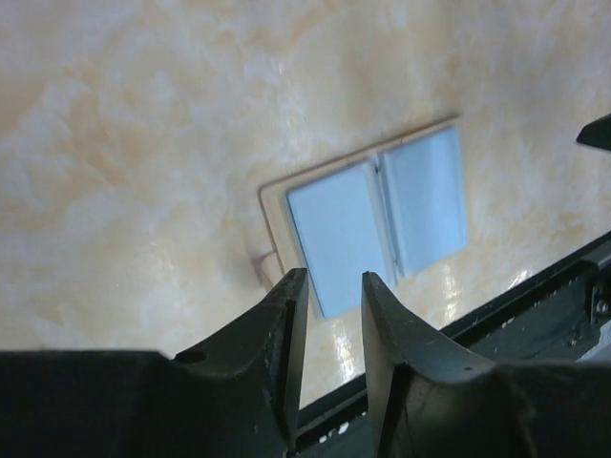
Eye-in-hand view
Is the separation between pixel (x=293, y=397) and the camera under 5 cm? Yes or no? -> No
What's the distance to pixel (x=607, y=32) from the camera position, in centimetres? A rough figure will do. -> Roughly 34 cm
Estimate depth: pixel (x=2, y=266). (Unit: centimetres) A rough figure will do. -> Roughly 20 cm
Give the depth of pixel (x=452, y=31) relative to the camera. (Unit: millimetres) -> Roughly 269 mm
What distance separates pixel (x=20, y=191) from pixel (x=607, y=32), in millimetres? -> Roughly 444 mm
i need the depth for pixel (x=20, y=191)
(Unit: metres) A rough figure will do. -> Roughly 0.19 m
